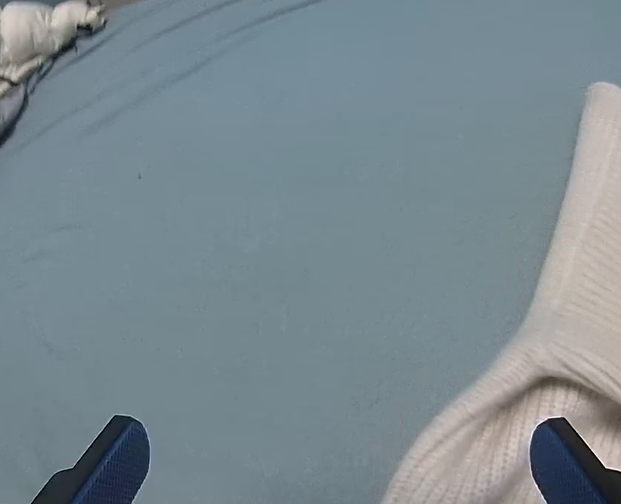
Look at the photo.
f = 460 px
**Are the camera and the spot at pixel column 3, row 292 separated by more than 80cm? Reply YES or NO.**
NO.

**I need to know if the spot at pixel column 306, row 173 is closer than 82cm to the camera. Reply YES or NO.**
YES.

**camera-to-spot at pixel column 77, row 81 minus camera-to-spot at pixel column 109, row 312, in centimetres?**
28.4cm.

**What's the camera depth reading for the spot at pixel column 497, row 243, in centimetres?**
28.3cm.

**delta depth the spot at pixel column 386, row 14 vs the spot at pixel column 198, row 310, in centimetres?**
17.8cm.

